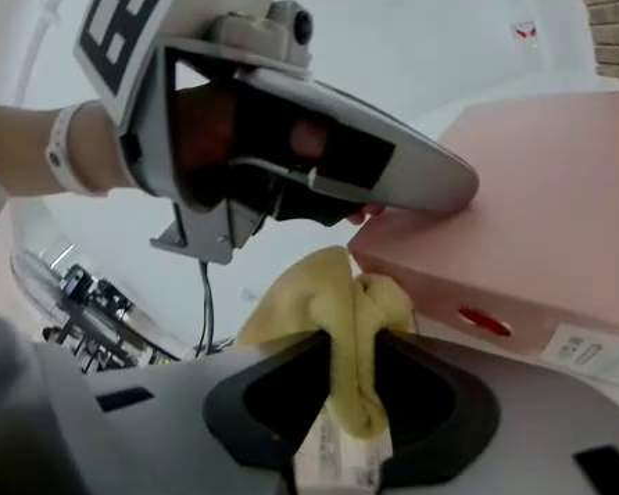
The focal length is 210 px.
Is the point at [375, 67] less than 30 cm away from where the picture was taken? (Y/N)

N

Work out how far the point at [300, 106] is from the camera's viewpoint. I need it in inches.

Depth: 2.9 in.

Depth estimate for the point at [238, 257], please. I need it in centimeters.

It's about 91.1 cm away.

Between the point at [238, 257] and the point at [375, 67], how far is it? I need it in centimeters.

Around 85.0 cm.

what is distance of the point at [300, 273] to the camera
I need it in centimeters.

Approximately 10.0 cm.

